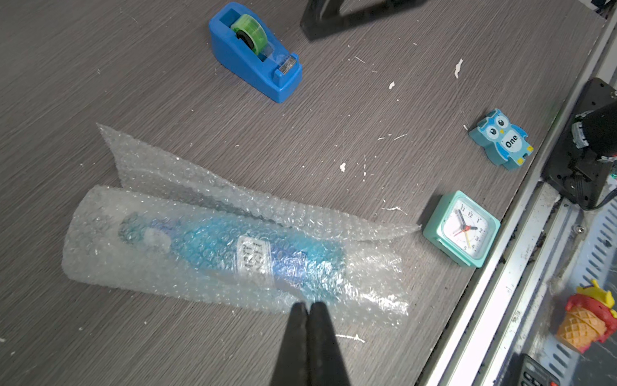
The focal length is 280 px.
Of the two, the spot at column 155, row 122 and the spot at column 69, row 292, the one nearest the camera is the spot at column 69, row 292.
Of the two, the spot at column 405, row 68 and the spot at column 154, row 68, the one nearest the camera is the spot at column 154, row 68.
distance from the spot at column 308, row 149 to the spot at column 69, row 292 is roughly 28.1cm
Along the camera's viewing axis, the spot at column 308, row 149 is 34.0cm out.
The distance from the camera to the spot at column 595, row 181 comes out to 36.7cm.
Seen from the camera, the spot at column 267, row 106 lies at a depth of 34.5cm.
